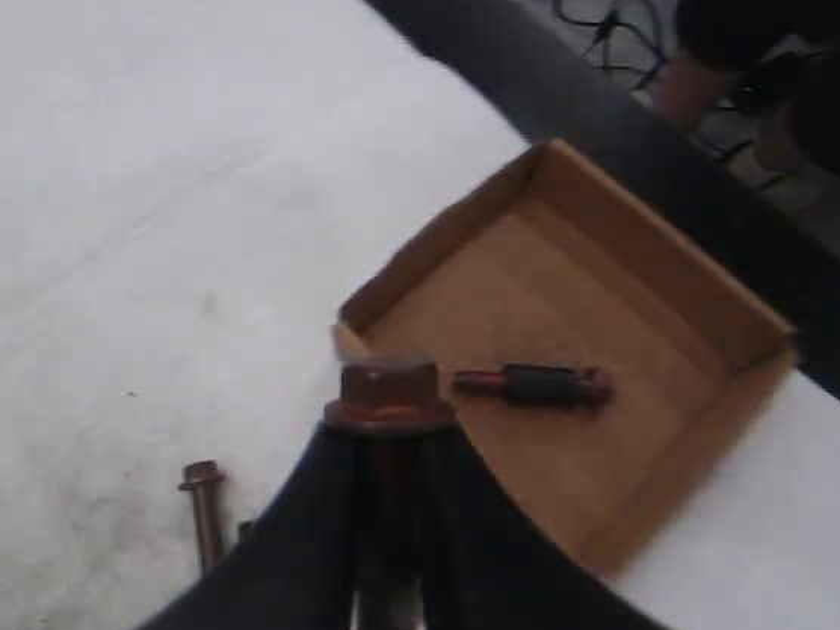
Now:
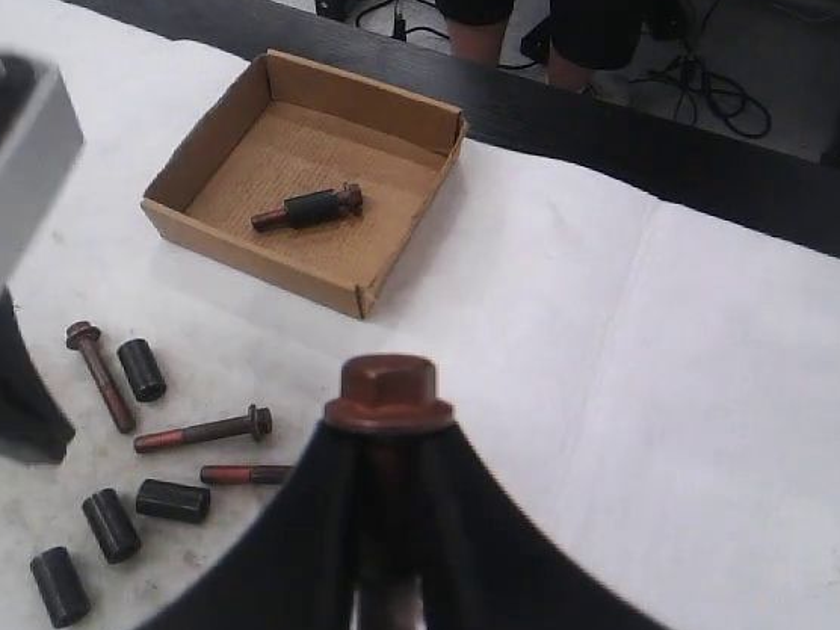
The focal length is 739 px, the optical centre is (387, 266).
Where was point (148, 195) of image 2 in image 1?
[341, 316]
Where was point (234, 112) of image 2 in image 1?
[476, 210]
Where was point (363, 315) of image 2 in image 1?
hidden
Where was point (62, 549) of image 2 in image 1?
out of view
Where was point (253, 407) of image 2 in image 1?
out of view
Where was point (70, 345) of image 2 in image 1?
[182, 487]
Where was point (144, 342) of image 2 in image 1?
hidden
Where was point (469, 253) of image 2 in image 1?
[734, 534]
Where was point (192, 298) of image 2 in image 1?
hidden
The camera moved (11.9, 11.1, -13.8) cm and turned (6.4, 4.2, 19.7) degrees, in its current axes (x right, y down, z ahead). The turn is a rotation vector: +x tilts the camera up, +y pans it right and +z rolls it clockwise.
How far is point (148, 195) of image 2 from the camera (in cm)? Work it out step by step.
Same point in image 1: (341, 316)
Lens distortion: small
Without the rotation = (341, 316) rotated by (-6.4, -4.2, -19.7) degrees = (320, 421)
Parallax in y = 421 - 195 = 226 px
Pixels from centre = 421 - 266 = 155 px
Depth = (focal length × move down - pixels from centre × move ahead) / parallax = (739 × 11.1 - 155 × (-13.8)) / 226 = (8202.9 - (-2139)) / 226 = 10341.9 / 226 = 45.8 cm
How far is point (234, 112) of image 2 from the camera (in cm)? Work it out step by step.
Same point in image 1: (476, 210)
Lens distortion: small
Without the rotation = (476, 210) rotated by (-6.4, -4.2, -19.7) degrees = (412, 274)
Parallax in x = 412 - 234 = 178 px
Pixels from centre = 412 - 387 = 25 px
Depth = (focal length × move right - pixels from centre × move ahead) / parallax = (739 × 11.9 - 25 × (-13.8)) / 178 = (8794.1 - (-345)) / 178 = 9139.1 / 178 = 51.3 cm
